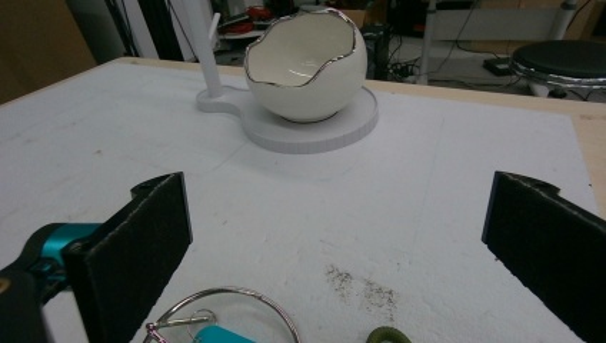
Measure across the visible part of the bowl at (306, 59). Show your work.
Real size ~ 12.3 cm
Edges: (248, 81), (365, 54)
Size in the image = sqrt((365 - 248)**2 + (81 - 54)**2) = 120 px
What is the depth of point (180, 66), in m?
0.649
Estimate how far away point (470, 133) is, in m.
0.331
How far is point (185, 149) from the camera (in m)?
0.358
